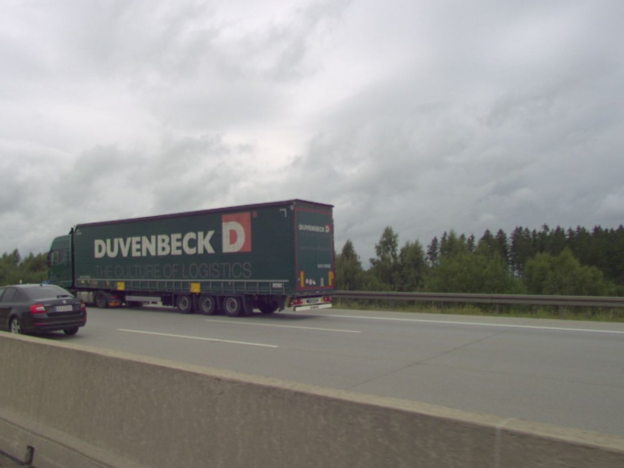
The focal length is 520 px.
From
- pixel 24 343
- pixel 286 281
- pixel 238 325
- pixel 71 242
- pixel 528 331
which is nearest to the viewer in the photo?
pixel 24 343

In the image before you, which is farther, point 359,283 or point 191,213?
point 191,213

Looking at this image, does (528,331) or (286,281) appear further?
(286,281)

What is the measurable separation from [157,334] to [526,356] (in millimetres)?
8988

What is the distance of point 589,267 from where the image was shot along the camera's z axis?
55.6 metres

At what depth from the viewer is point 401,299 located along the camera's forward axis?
21.8 metres

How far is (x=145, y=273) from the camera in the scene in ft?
71.5

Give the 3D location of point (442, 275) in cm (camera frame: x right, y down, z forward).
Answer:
(1021, 323, 4345)

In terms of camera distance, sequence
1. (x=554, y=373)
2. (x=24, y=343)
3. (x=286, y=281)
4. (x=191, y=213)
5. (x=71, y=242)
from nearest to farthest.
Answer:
(x=554, y=373) < (x=24, y=343) < (x=286, y=281) < (x=191, y=213) < (x=71, y=242)

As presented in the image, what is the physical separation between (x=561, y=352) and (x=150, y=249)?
15.9 meters

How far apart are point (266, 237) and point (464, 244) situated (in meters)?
47.9

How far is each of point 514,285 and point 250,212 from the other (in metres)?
31.8

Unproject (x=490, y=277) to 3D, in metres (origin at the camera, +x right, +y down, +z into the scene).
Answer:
(13.41, 3.24, 42.05)

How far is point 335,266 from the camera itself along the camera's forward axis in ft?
55.0

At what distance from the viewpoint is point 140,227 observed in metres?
22.1

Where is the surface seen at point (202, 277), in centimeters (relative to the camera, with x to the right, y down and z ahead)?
(-430, 166, 2007)

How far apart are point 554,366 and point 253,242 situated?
11094 mm

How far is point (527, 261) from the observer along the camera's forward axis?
58201mm

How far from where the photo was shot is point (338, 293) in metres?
16.6

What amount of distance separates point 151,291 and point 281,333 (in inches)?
367

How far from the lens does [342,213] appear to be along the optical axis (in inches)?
664

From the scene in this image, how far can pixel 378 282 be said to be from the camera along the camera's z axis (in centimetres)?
1867

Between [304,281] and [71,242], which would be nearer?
[304,281]
